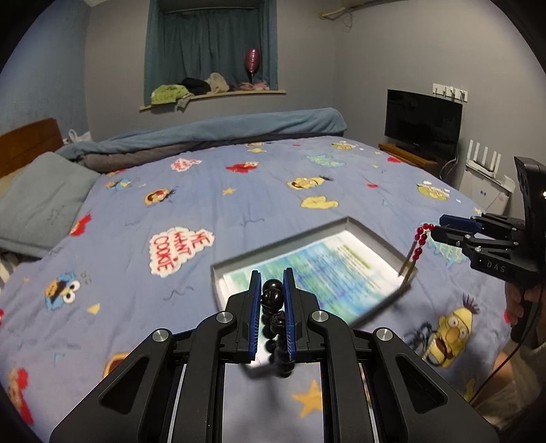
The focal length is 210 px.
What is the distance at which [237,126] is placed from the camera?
3.634 ft

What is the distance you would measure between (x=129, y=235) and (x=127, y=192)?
0.316 meters

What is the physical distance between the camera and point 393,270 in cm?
33.0

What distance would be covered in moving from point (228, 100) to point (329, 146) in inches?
60.05

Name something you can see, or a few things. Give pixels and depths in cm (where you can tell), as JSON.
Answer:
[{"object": "TV", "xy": [423, 124], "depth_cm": 115.2}, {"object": "black bead bracelet", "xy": [272, 300]}, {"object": "grey tray", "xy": [283, 244], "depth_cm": 38.1}, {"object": "blue cartoon bedspread", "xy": [238, 190], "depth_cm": 63.1}]

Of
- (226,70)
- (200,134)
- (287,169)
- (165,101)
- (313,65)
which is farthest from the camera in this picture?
(226,70)

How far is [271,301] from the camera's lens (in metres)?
0.123

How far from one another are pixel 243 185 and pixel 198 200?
15.6 centimetres

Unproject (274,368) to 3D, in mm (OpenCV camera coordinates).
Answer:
(2, 176, 214)

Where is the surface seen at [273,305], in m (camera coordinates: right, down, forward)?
(0.001, 0.049, 0.122)

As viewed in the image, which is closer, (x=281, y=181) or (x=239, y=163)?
(x=281, y=181)

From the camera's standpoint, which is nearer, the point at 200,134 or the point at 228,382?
the point at 228,382

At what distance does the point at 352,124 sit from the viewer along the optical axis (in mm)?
2103

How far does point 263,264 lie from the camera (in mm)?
372

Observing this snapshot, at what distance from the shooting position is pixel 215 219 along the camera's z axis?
0.503 m

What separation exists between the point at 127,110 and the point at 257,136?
163.7cm

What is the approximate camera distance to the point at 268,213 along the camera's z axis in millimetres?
515

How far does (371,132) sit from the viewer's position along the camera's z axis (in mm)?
1873
